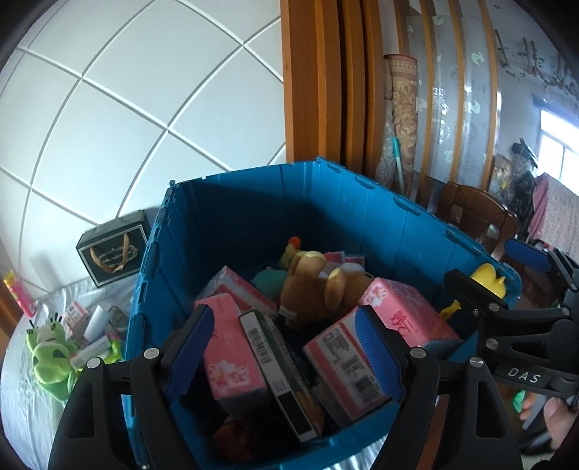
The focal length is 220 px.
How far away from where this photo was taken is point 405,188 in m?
1.116

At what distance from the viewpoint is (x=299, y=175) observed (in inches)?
22.84

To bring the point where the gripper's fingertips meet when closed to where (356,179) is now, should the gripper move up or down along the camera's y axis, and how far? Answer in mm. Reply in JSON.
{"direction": "up", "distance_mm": 174}

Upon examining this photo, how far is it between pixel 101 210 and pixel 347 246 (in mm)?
804

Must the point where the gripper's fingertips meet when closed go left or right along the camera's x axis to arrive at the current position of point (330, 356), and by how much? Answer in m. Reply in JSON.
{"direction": "right", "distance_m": 0.051}

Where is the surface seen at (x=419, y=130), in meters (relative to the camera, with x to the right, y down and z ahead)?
(0.796, -0.693, 1.023)

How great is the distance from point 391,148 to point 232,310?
3.642 ft

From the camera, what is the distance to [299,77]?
617mm

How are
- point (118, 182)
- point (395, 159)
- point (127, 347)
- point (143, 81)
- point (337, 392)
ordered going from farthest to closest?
point (395, 159) > point (118, 182) > point (143, 81) > point (337, 392) > point (127, 347)

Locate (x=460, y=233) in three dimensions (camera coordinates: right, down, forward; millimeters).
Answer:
(237, -19, 233)

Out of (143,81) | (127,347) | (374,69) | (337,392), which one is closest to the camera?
(127,347)

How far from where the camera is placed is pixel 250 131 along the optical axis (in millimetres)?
746

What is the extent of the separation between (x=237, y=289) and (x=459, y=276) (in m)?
0.286

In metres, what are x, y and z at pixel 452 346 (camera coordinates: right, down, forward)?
(0.177, 0.106, 0.170)

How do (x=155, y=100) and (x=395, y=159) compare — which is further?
(x=395, y=159)

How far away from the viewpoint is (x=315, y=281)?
0.292 metres

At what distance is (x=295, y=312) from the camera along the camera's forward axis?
0.296m

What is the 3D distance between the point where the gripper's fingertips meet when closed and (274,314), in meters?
0.234

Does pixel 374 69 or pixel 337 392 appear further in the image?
pixel 374 69

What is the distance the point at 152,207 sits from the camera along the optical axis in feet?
2.273

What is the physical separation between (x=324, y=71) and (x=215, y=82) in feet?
1.260

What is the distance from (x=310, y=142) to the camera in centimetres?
78.0

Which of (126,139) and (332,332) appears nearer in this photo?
(332,332)

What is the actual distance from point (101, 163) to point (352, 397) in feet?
2.865

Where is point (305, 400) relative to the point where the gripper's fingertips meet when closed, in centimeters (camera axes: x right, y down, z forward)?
(1.8, 10.7, 4.1)

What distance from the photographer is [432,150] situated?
1.074 metres

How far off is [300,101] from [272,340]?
30.34 inches
